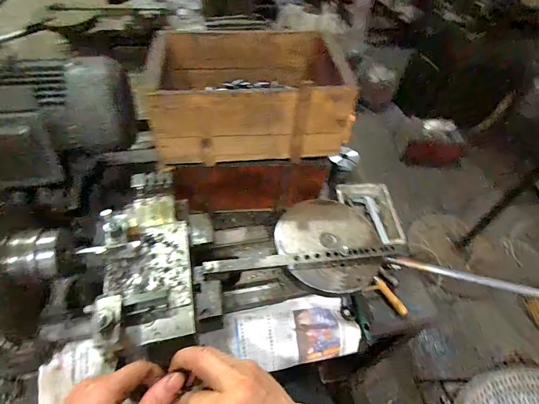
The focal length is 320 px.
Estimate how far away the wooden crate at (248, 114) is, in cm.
64.2
